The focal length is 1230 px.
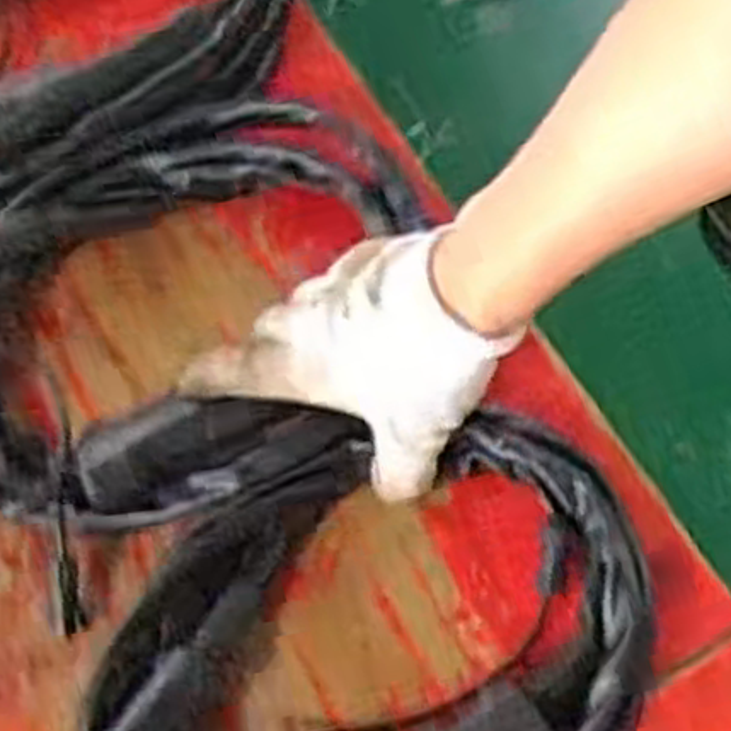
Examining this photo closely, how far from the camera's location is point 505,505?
0.647 metres

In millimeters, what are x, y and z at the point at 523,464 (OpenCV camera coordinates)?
(80, 50, 612)

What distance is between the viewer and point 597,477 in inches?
23.90

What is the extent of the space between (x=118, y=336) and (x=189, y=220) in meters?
0.078

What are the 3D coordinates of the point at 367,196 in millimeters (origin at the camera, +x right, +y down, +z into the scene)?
(2, -95, 702)

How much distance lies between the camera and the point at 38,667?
636 mm

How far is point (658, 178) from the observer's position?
0.482 meters

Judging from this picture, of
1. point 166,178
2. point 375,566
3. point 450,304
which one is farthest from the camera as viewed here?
point 166,178

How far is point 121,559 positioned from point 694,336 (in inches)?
36.96

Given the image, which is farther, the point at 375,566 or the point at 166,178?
the point at 166,178

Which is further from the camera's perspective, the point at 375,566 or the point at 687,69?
the point at 375,566

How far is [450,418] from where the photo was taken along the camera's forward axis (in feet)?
1.918

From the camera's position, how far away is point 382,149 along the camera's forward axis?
2.280 ft

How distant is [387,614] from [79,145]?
323mm

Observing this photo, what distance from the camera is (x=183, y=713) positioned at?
23.01 inches

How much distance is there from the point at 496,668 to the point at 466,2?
1.382 meters

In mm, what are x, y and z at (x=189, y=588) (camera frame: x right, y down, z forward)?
(-86, 111, 615)

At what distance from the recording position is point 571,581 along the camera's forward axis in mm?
593

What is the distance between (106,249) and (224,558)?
0.672 ft

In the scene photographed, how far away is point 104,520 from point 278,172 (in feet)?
0.722

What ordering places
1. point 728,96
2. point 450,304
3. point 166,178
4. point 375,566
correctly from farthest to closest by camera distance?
point 166,178, point 375,566, point 450,304, point 728,96

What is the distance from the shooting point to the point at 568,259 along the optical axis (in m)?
0.528

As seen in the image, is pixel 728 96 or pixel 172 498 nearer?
pixel 728 96
